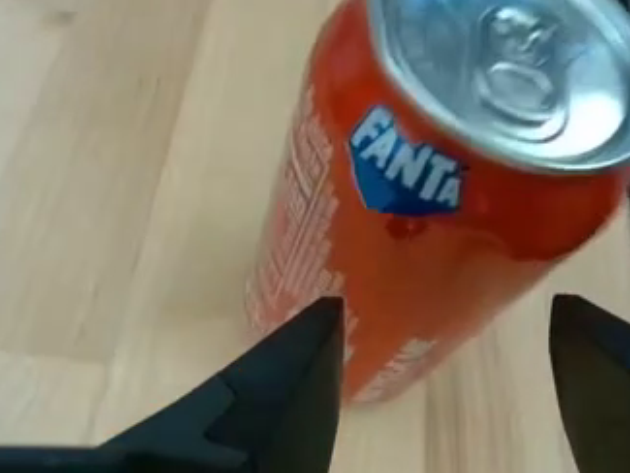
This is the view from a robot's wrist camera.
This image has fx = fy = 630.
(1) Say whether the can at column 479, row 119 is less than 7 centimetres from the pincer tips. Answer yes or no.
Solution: Yes.
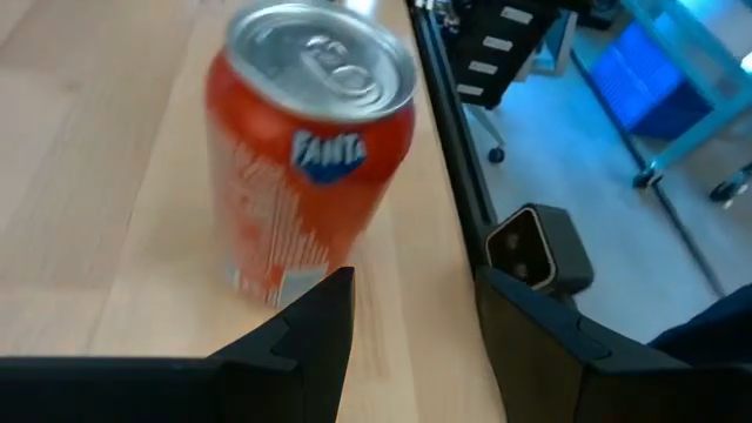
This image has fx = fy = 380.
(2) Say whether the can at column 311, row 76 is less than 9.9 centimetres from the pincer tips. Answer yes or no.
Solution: Yes.
